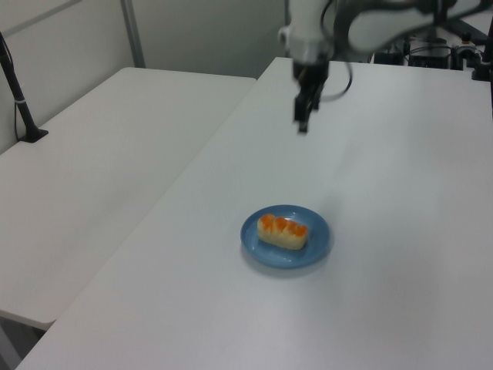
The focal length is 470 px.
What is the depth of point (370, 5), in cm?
73.7
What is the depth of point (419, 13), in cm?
73.9
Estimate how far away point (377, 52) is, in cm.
78.8
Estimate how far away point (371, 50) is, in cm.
77.6
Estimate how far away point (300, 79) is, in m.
0.94
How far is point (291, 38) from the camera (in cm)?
88.7
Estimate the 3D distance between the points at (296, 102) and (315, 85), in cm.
5.1
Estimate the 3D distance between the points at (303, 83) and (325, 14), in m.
0.15
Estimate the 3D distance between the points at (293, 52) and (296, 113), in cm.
12.2
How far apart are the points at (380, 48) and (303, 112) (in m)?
0.21
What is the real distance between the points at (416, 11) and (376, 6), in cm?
6.3
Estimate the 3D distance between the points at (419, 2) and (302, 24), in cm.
20.6
